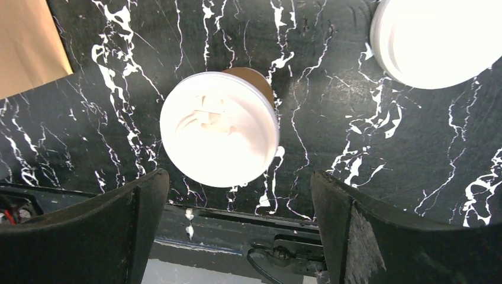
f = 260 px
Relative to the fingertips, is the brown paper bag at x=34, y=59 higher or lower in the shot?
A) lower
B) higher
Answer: B
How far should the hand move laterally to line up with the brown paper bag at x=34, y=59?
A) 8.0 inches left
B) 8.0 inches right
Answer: A
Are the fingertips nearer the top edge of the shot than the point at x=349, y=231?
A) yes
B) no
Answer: A
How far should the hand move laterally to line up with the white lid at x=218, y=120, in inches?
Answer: 0.5 inches left
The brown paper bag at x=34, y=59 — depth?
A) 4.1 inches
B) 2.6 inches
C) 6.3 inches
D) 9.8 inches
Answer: D
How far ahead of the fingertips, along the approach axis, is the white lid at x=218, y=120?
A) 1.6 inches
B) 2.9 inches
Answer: A
